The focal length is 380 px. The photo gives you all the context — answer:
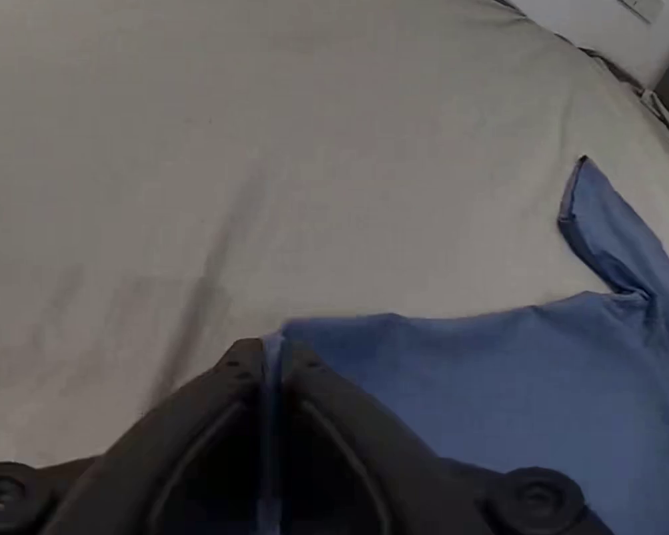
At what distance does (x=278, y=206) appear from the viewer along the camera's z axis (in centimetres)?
22.6

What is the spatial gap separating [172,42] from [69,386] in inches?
11.52

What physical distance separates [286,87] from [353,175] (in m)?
0.10

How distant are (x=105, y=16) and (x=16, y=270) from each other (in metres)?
0.28

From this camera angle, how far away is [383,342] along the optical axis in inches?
8.24

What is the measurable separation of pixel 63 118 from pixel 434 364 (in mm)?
283

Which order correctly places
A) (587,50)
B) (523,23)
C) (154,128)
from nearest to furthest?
(154,128)
(523,23)
(587,50)

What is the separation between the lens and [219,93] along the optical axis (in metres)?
0.26

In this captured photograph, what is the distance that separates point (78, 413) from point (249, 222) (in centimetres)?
13.7

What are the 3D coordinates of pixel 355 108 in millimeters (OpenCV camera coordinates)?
(20, -133, 303)

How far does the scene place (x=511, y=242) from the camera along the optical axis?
0.930ft

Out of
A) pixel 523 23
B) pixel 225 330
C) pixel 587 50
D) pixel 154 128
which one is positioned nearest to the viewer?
pixel 225 330

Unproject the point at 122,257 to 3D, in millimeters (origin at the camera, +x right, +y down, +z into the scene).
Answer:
(-108, -1, 175)

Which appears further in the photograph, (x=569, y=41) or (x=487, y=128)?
(x=569, y=41)

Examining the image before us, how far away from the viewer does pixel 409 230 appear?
25.3cm

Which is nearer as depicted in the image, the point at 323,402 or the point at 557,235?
the point at 323,402

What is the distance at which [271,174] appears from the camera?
23.6 cm

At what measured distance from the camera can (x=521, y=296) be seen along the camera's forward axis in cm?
25.9

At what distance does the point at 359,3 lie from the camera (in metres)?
0.45

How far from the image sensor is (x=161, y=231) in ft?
0.62

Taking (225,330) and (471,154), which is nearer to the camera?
(225,330)

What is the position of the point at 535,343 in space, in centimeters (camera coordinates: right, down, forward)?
(13.5, 5.6, 23.6)

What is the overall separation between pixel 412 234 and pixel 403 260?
0.079 ft
